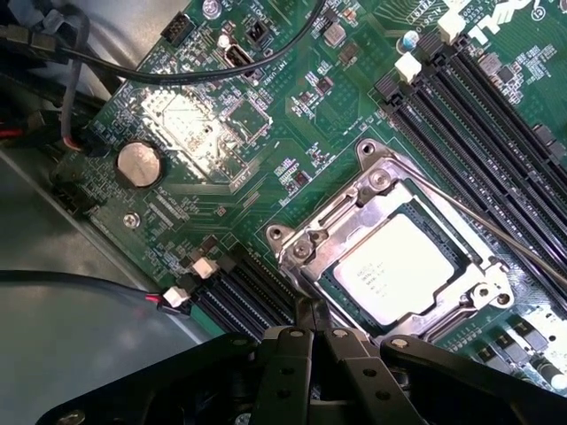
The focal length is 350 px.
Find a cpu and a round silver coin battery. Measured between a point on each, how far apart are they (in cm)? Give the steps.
Cpu: pixel (398, 268), depth ≈ 15.4 cm
Round silver coin battery: pixel (140, 163), depth ≈ 15.7 cm
Offset across the image ≈ 12.5 cm
Depth offset = 15.7 − 15.4 = 0.3 cm
Distance = √(offset across the image² + depth offset²) = √(12.5² + 0.3²) = 12.5 cm
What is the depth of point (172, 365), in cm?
8.9
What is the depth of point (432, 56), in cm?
12.6
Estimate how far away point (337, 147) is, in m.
0.15
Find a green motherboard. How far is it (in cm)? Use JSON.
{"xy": [292, 116], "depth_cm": 15.2}
